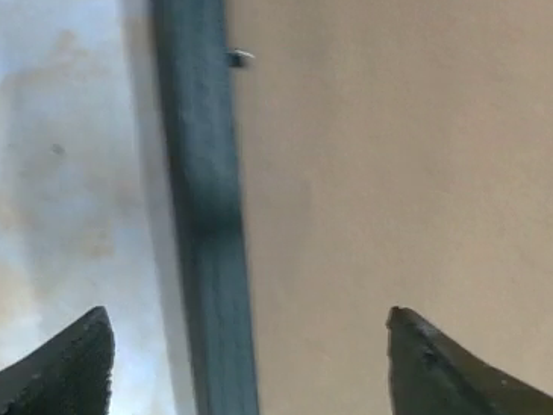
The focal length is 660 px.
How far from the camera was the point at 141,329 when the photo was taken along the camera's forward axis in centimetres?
18.5

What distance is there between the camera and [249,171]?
185mm

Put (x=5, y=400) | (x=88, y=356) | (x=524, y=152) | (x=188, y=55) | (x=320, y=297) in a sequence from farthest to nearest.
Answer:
(x=524, y=152)
(x=320, y=297)
(x=188, y=55)
(x=88, y=356)
(x=5, y=400)

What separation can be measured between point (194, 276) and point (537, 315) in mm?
148

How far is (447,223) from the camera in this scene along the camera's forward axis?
224mm

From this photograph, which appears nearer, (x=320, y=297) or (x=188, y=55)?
(x=188, y=55)

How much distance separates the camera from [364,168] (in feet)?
0.666

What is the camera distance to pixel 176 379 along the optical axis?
0.194 meters

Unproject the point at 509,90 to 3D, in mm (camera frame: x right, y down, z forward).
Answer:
(76, -38, 219)

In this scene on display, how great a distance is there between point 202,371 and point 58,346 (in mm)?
83

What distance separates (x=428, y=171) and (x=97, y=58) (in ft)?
0.361

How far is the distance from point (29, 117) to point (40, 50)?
0.052 ft

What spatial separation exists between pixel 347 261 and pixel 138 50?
0.093m

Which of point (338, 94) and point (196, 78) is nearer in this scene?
point (196, 78)

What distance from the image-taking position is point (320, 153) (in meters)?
0.194

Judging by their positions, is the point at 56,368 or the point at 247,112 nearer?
the point at 56,368

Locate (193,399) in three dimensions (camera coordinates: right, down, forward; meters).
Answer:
(-0.026, 0.059, 0.199)

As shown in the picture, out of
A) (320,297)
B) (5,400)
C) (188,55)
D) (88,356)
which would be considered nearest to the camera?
(5,400)

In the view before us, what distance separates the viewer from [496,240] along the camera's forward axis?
0.775ft

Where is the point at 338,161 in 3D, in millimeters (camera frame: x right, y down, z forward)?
(18, -14, 198)

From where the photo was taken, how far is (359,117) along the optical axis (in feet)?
0.646

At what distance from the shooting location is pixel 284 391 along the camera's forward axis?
0.214m

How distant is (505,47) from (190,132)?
0.357 feet
